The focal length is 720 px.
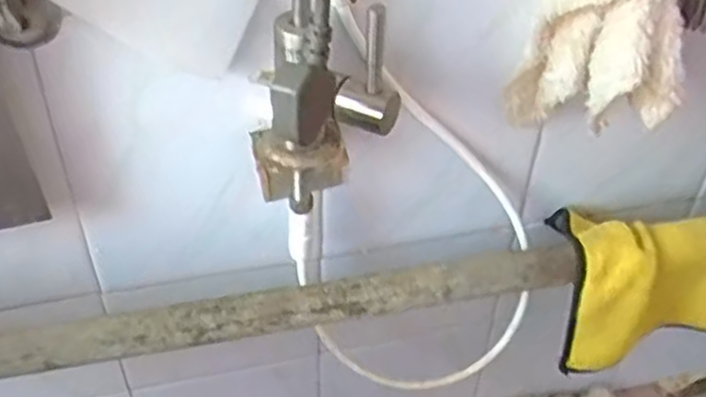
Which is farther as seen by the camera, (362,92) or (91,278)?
(91,278)

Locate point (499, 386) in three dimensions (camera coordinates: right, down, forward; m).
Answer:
(0.136, 0.176, 0.685)

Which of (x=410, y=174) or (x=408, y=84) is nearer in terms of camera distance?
(x=408, y=84)

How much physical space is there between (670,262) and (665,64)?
173 millimetres

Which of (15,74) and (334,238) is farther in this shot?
(334,238)

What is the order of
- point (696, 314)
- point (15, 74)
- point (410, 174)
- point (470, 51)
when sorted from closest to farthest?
point (15, 74) < point (470, 51) < point (410, 174) < point (696, 314)

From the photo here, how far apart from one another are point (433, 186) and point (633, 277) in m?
0.140

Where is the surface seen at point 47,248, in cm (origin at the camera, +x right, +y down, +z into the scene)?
(-19.0, 3.1, 44.0)

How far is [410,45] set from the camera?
41.4 centimetres

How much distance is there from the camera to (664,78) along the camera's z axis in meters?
0.374

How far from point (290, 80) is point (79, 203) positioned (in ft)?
0.620

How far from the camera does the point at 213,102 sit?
395mm

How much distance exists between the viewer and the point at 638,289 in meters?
0.482

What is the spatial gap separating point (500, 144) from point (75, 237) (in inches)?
10.92

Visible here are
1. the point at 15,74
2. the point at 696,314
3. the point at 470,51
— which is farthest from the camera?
the point at 696,314

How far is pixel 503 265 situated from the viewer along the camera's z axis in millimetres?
467

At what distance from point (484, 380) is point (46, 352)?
41.6cm

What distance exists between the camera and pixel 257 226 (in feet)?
1.533

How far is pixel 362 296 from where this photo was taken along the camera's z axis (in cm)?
44.6

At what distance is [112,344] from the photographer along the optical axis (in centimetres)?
41.6

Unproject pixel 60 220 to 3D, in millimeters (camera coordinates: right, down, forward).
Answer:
(-178, 13, 431)

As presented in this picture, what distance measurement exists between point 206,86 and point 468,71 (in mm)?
156

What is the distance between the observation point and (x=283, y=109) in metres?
0.312
